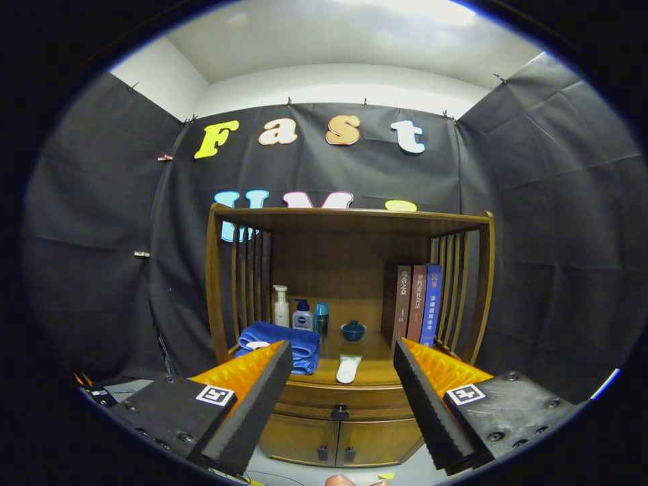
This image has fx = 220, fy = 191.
Which lies at a shorter distance from the camera: the surface at <225, 379> or the table at <379, 372>?
=> the surface at <225, 379>
How far is the surface at <339, 152> away from the table at <379, 372>?
=> 118.2 centimeters
Tell which is farther away: the surface at <526, 212> or the surface at <241, 164>.
=> the surface at <241, 164>
Which is nearer in depth, the surface at <339, 152> or the surface at <292, 223>?
=> the surface at <292, 223>
How far from the camera would you say the surface at <488, 156> is?
=> 86.5 centimeters
How distant is the surface at <241, 164> from the surface at <526, 212>?
=> 146.8 centimeters
What's the range from the camera to the surface at <302, 293>?
=> 71.1 centimeters
